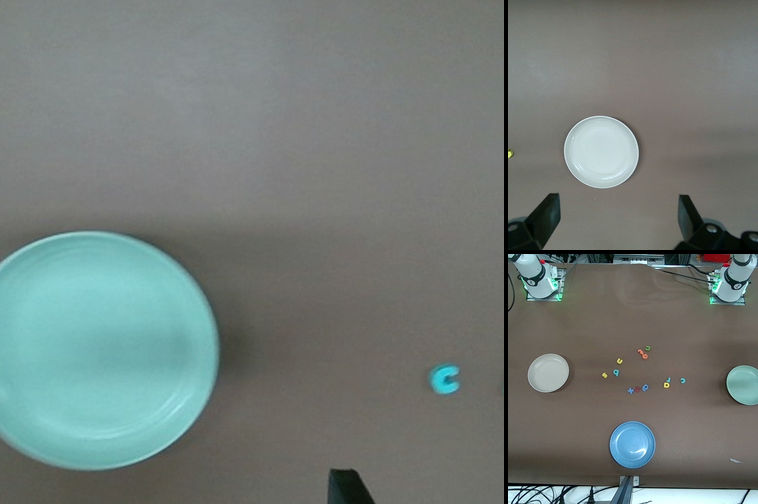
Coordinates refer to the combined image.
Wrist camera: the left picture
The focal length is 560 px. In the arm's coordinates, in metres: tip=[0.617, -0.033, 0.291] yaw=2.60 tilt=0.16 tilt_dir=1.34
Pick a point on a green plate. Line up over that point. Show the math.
Green plate: pixel (89, 349)
Spot straight below the gripper: (168, 266)
Gap right in the image ~ -0.067 m
Gap up in the image ~ -0.071 m
Image right, in the arm's axes = (cos(yaw), sin(yaw)) = (cos(2.60), sin(2.60)) = (-0.857, 0.516)
Image up, in the arm's axes = (-sin(yaw), cos(yaw)) = (-0.516, -0.857)
Move = gap right * image right + gap up * image up = -0.067 * (-0.857, 0.516) + (-0.071) * (-0.516, -0.857) = (0.094, 0.026) m
Target = tip + move = (0.617, -0.033) + (0.094, 0.026) = (0.711, -0.007) m
Length of the move = sqrt(0.094**2 + 0.026**2) = 0.098 m
Lined up to begin with (within 0.02 m)? 0.098 >= 0.02, so no
